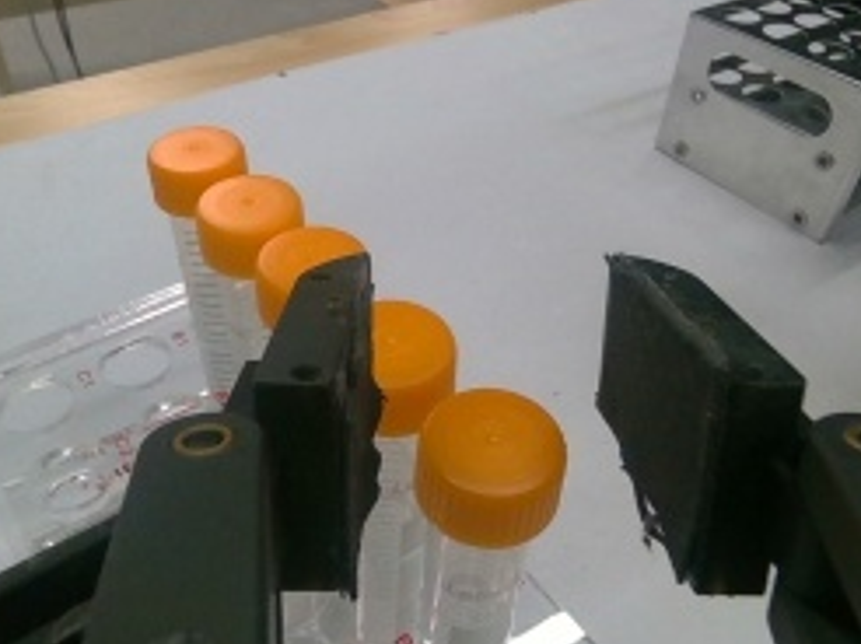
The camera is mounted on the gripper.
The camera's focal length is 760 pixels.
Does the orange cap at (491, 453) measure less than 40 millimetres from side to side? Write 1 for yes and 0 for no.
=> 1
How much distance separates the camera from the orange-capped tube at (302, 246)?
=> I'd say 134 millimetres.
